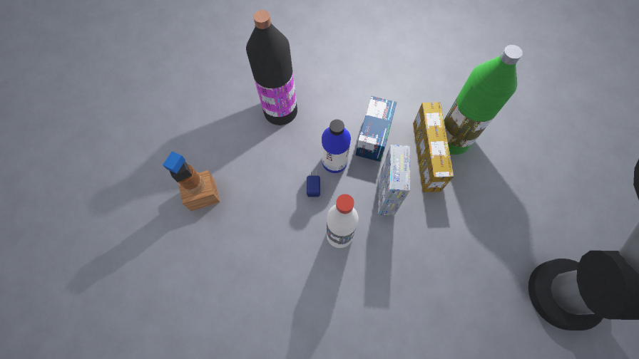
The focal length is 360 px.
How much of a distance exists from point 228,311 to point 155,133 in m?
0.49

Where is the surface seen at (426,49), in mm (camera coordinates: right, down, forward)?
(299, -366, 1017)

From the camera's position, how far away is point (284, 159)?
0.89 meters

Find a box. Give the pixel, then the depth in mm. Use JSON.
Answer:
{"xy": [432, 147], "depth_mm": 794}

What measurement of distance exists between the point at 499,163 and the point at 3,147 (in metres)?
1.24

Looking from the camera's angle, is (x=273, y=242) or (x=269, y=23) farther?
(x=273, y=242)

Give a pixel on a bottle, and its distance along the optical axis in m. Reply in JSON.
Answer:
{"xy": [481, 99], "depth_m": 0.689}

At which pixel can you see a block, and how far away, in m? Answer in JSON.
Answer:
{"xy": [203, 196], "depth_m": 0.799}

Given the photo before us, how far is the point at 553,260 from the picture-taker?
2.496ft

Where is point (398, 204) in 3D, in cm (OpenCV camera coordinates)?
(16.6, 5.3, 76.1)

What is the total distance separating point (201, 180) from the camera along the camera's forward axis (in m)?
0.78

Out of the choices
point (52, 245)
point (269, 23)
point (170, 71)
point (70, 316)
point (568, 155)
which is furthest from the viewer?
point (170, 71)

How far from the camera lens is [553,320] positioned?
2.354 ft

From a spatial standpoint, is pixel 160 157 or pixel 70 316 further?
pixel 160 157

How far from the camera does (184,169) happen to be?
708 millimetres

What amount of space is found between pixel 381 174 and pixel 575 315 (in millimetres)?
472

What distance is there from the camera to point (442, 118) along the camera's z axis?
32.36 inches

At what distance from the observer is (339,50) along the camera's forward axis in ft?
3.35

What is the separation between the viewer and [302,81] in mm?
981

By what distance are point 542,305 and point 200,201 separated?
2.454 ft
